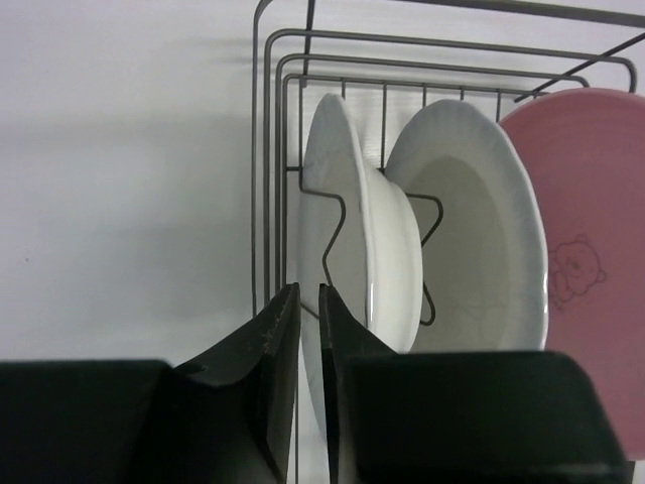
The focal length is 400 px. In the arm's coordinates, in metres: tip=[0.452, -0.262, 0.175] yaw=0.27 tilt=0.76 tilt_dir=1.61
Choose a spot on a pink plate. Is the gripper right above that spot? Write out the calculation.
Pink plate: pixel (595, 232)
Going straight down, the gripper lands at: (274, 241)
Offset right in the image ~ 0.160 m
Offset up in the image ~ 0.014 m
Image right, in the arm's axes = (cos(yaw), sin(yaw)) = (cos(0.27), sin(0.27)) = (0.964, 0.267)
Image up, in the arm's axes = (-sin(yaw), cos(yaw)) = (-0.267, 0.964)
Move = offset right * image right + offset up * image up = 0.160 * (0.964, 0.267) + 0.014 * (-0.267, 0.964) = (0.151, 0.056) m
Target = tip + move = (0.452, -0.262) + (0.151, 0.056) = (0.603, -0.206) m
Distance to move = sqrt(0.151**2 + 0.056**2) = 0.161 m
Lined up (within 0.02 m)? 0.161 >= 0.02, so no
